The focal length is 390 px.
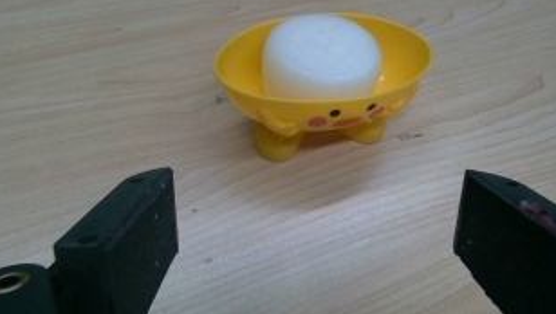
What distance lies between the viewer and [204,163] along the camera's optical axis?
23.7 centimetres

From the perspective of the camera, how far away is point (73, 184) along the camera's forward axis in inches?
8.66

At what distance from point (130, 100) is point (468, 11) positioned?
0.311m

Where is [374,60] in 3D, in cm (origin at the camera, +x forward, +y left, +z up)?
(21.1, -5.2, 5.2)

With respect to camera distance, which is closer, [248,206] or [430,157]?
[248,206]

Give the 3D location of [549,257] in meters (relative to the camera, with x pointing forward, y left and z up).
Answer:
(0.068, -0.048, -0.018)

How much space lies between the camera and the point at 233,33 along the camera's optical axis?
12.49 inches

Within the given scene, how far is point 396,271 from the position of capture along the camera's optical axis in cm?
20.4

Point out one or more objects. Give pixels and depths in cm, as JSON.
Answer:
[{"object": "white bar", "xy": [320, 56], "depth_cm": 20.6}, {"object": "dish", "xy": [242, 71], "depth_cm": 22.9}]

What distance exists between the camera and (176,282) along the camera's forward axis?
7.54 inches

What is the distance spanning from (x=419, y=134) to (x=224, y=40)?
0.164 meters

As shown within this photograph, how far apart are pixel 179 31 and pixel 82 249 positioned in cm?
27.9

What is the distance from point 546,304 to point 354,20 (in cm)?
21.2

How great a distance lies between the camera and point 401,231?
0.718 feet

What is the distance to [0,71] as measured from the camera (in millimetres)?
270

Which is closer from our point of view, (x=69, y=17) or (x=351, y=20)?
(x=351, y=20)

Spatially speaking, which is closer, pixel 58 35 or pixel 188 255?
pixel 188 255

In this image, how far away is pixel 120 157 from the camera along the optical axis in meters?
0.234
